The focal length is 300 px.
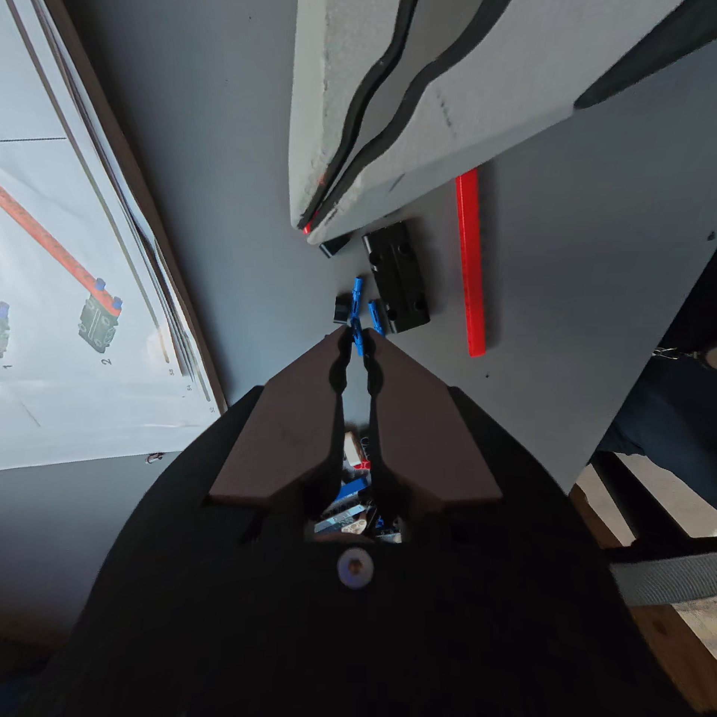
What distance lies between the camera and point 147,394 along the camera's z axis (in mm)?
182

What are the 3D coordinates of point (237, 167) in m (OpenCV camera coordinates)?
(-0.057, -0.090, 0.142)

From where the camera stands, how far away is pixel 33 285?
0.147 metres

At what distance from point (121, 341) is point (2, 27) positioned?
0.392 feet

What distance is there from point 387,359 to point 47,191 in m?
0.156

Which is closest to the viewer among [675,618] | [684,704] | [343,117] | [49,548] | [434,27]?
[684,704]

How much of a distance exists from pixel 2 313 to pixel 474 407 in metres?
0.229

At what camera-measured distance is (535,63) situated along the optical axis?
5.3 cm

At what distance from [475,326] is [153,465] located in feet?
0.802

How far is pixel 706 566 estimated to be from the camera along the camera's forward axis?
1.069ft

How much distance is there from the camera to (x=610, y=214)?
0.158 m

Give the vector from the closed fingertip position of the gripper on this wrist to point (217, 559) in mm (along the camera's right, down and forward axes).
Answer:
(-24, 49, -101)

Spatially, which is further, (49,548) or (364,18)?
(49,548)

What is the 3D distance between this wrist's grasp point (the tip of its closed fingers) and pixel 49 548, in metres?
0.335

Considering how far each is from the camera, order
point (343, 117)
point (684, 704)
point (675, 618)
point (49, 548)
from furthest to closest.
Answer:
1. point (675, 618)
2. point (49, 548)
3. point (343, 117)
4. point (684, 704)

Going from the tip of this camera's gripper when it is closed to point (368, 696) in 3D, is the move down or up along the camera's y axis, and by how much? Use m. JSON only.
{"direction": "down", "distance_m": 0.058}

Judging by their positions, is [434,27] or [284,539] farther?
[434,27]

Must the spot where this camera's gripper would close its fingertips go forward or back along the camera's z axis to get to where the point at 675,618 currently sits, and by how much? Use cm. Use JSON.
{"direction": "forward", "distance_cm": 44.8}

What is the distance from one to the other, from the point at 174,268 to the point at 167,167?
0.046 m

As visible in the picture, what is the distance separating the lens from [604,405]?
0.214 metres

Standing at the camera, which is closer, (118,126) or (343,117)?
(343,117)

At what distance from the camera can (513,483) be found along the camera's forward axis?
0.067 meters

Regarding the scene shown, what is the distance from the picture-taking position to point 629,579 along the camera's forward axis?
32.9 centimetres

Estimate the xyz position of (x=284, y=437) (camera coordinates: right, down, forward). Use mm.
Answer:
(-19, 21, 78)

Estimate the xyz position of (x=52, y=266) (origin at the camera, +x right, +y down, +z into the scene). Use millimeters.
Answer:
(-145, -43, 142)

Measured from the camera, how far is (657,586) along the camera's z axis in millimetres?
337

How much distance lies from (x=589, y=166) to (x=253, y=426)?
0.631 ft
